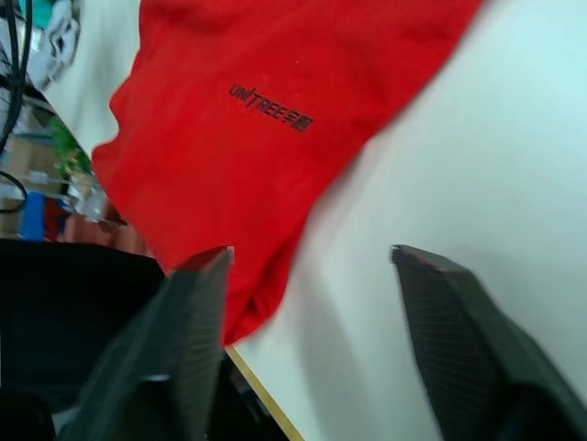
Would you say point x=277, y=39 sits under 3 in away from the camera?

nope

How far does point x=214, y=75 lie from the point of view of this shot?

7.9 in

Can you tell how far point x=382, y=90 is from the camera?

5.1 in

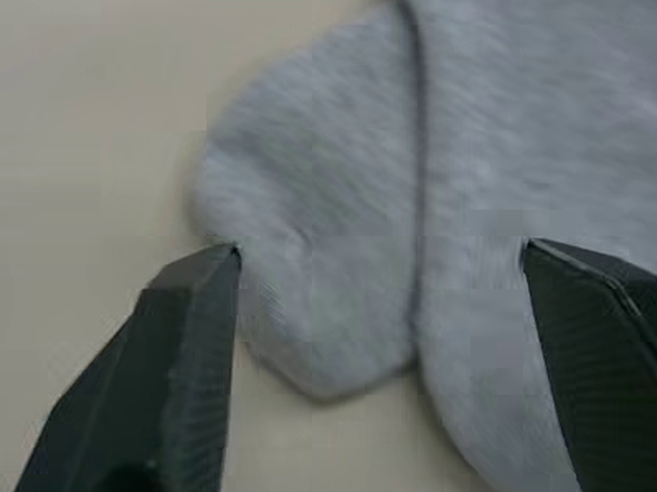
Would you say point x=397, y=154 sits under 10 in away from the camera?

yep

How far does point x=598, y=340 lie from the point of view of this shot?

3.0 in

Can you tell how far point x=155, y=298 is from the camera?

2.9 in

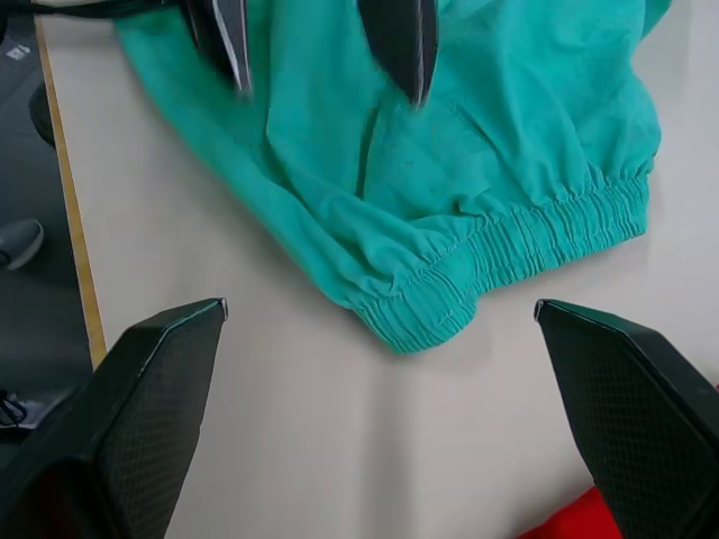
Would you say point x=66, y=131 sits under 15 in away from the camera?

yep

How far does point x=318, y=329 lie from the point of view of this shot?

7.2 in

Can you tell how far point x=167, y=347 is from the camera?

2.8 in

